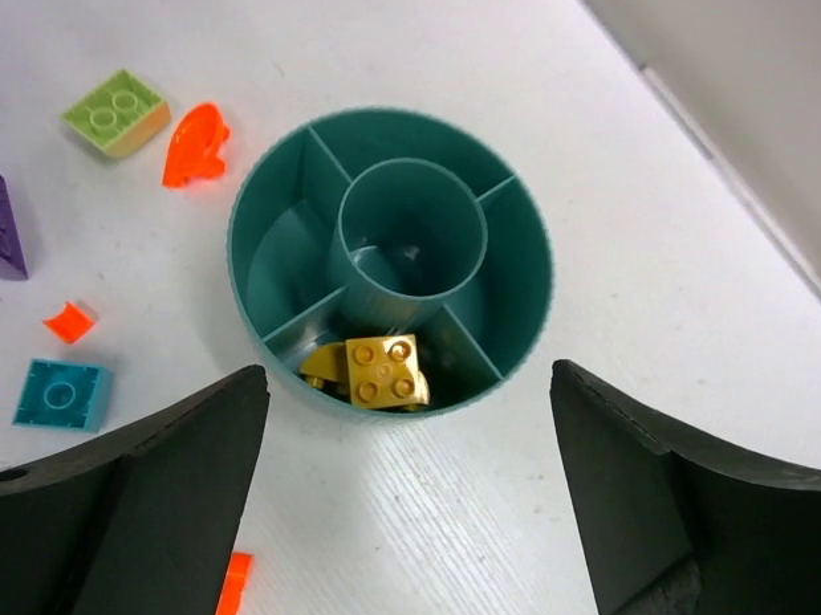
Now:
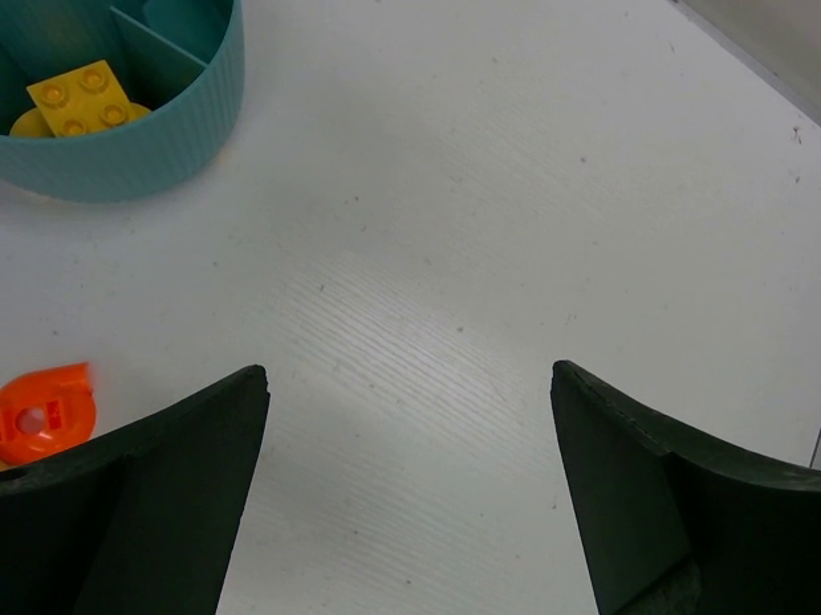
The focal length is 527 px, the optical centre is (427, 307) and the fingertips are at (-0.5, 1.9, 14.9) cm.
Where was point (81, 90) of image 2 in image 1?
[386, 356]
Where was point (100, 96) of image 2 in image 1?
[398, 364]
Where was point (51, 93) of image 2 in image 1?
[363, 352]
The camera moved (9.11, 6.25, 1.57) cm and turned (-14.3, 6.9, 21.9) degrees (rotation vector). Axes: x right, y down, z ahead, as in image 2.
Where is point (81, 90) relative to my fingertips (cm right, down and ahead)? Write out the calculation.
Same point in image 1: (386, 356)
Lens distortion: small
Without the rotation = (386, 356) rotated by (14.3, -6.9, -21.9) degrees = (319, 251)
Parallax in x = 319 - 81 = 238 px
Pixels from centre = 319 - 427 = -108 px
Depth = (focal length * move right - pixels from centre * move ahead) / parallax = (527 * 9.11 - (-108) * 1.57) / 238 = (4800.97 - (-169.56)) / 238 = 4970.53 / 238 = 20.9 cm
Right of the camera ~ -13.9 cm
Down from the camera ~ -8.7 cm
From the fingertips = (right, down, depth) - fingertips = (-13.9, -8.7, 20.9) - (-0.5, 1.9, 14.9) = (-13.4, -10.6, 6.0) cm
Between the fingers? no
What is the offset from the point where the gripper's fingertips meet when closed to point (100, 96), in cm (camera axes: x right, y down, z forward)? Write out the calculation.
Same point in image 1: (398, 364)
Lens distortion: small
Without the rotation = (398, 364) rotated by (14.3, -6.9, -21.9) degrees = (333, 254)
Parallax in x = 333 - 100 = 233 px
Pixels from centre = 333 - 427 = -94 px
Depth = (focal length * move right - pixels from centre * move ahead) / parallax = (527 * 9.11 - (-94) * 1.57) / 233 = (4800.97 - (-147.58)) / 233 = 4948.55 / 233 = 21.2 cm
Right of the camera ~ -13.4 cm
Down from the camera ~ -8.7 cm
From the fingertips = (right, down, depth) - fingertips = (-13.4, -8.7, 21.2) - (-0.5, 1.9, 14.9) = (-12.9, -10.6, 6.3) cm
Between the fingers? no
